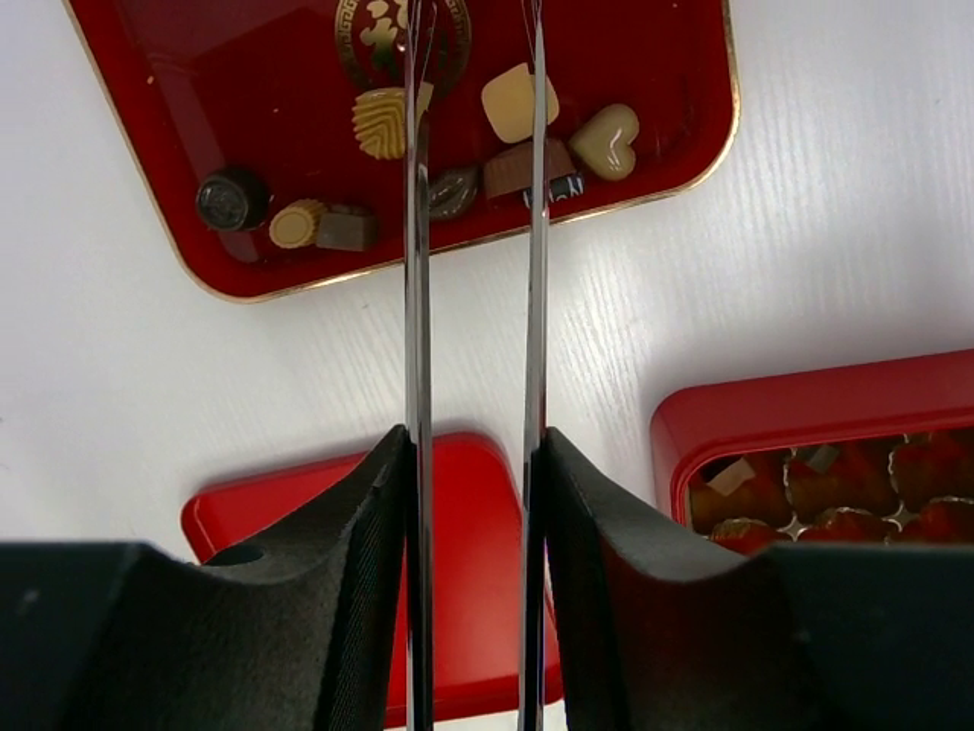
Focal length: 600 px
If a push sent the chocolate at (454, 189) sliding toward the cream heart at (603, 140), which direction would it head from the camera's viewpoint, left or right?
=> Right.
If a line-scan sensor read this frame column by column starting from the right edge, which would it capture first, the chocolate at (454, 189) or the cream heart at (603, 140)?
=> The cream heart.
